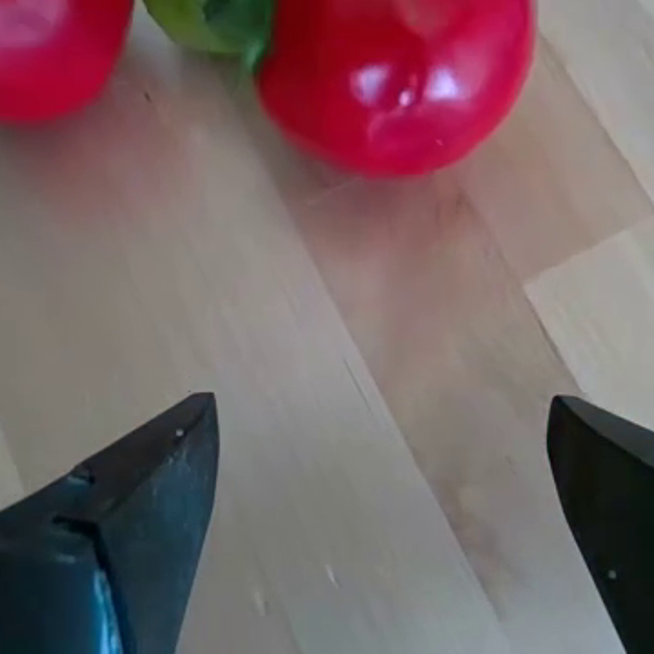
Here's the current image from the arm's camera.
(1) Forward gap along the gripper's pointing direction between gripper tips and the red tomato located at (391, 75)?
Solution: Approximately 4.1 cm.
